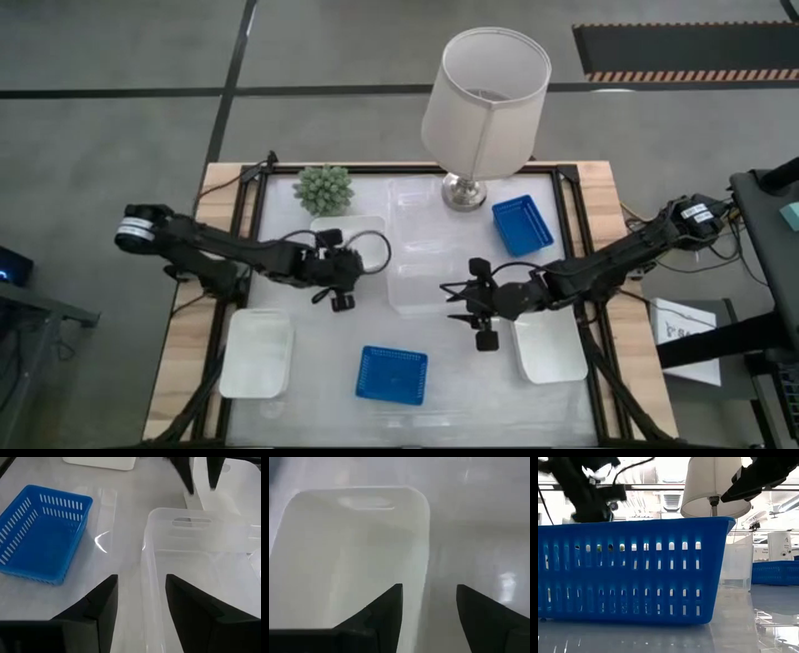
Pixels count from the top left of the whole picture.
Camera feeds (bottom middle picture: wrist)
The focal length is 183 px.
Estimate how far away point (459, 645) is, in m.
0.183
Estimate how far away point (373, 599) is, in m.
0.213
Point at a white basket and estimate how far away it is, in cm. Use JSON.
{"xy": [345, 563], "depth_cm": 23.1}
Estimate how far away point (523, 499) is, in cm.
19.5
